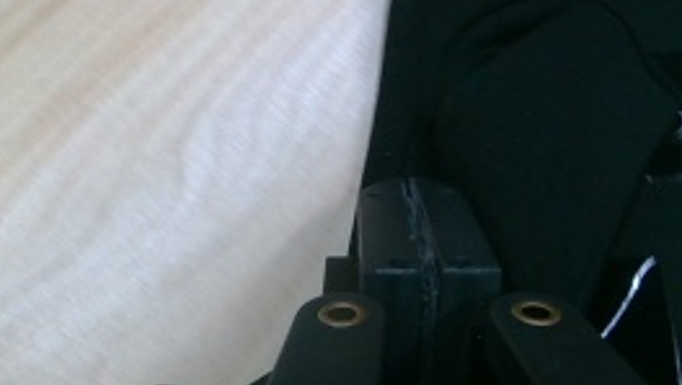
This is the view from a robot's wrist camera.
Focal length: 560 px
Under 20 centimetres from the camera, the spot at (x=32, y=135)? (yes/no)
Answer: Yes.
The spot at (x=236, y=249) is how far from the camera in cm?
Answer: 11.8 centimetres, roughly.
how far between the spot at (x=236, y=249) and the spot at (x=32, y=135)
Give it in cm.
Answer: Estimated: 5.3 centimetres.
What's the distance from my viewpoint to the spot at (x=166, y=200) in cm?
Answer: Its depth is about 12.2 centimetres.
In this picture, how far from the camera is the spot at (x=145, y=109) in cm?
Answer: Roughly 12.8 centimetres from the viewpoint.
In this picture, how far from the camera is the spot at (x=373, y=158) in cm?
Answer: 11.7 centimetres or so.
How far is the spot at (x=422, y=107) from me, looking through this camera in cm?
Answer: 11.3 centimetres.
